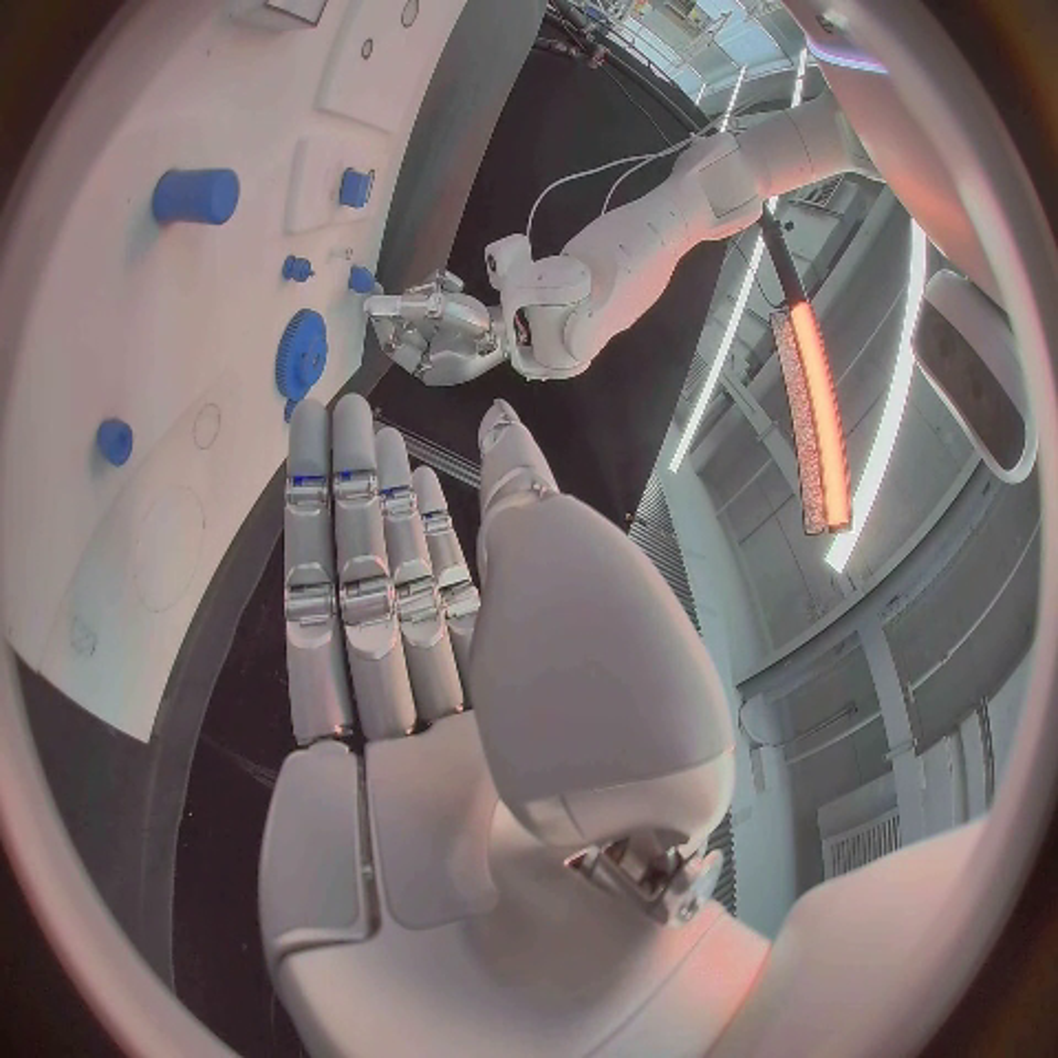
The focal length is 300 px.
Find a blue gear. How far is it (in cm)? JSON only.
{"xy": [303, 347], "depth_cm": 18.4}
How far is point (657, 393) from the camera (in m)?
1.23
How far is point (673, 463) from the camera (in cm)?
243.5
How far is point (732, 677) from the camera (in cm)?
144.7
